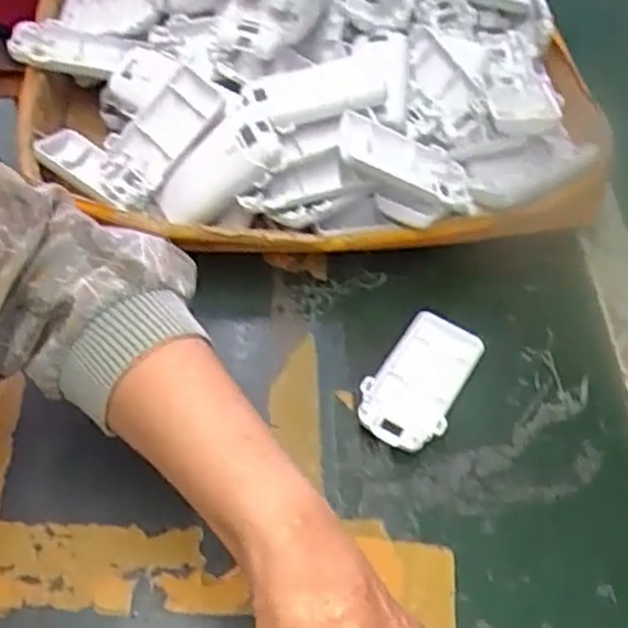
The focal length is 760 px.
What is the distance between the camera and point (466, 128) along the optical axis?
1.763 feet

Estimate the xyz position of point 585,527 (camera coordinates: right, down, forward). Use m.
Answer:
(0.153, 0.120, 0.419)

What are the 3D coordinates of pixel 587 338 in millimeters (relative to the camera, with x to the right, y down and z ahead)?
(183, 16, 498)

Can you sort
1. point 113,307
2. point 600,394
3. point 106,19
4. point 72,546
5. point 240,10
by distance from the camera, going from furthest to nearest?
point 106,19 → point 240,10 → point 600,394 → point 72,546 → point 113,307

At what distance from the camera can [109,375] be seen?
1.112 ft

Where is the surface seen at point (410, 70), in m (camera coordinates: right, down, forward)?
(0.071, -0.178, 0.556)

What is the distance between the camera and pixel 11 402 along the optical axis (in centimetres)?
44.0

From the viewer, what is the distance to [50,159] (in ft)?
1.631

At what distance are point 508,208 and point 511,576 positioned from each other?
23.7cm

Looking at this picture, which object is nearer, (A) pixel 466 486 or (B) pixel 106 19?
(A) pixel 466 486

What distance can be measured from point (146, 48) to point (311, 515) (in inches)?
15.27

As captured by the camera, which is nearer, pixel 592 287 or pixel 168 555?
pixel 168 555

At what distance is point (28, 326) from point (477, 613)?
0.872ft

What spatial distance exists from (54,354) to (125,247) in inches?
2.26

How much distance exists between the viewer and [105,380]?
0.339 metres

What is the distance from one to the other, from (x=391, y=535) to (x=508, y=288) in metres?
0.198

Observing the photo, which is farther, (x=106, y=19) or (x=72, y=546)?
(x=106, y=19)

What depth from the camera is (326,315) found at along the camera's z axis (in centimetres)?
49.9

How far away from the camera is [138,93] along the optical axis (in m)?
0.522

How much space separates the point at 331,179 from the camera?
1.594 feet

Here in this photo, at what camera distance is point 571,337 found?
1.641ft

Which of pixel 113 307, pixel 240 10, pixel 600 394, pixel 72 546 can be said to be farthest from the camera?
pixel 240 10

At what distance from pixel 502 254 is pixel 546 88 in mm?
137
